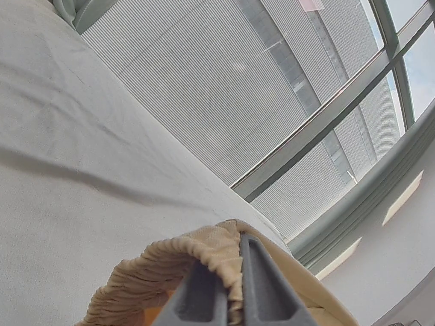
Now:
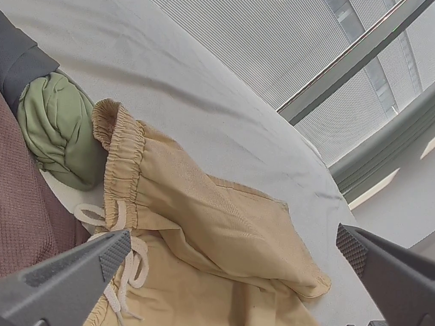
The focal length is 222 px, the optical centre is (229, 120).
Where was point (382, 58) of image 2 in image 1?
[338, 130]
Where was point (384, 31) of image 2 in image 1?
[340, 104]
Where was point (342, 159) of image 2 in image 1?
[302, 233]
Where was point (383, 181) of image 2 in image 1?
[346, 251]
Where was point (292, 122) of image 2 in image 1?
[250, 197]
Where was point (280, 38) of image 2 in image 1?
[237, 112]
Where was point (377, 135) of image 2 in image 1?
[337, 206]
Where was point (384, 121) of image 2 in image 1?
[343, 191]
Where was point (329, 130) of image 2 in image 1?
[287, 205]
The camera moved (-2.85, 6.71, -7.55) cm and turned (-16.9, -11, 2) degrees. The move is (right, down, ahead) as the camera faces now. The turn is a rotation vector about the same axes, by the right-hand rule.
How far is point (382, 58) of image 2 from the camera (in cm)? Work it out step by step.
Same point in image 1: (338, 130)
Lens distortion: too large to triangulate
Depth by eye ≈ 132.3 cm
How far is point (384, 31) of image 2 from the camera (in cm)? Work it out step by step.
Same point in image 1: (340, 104)
Lens distortion: too large to triangulate
Depth by eye ≈ 122.3 cm
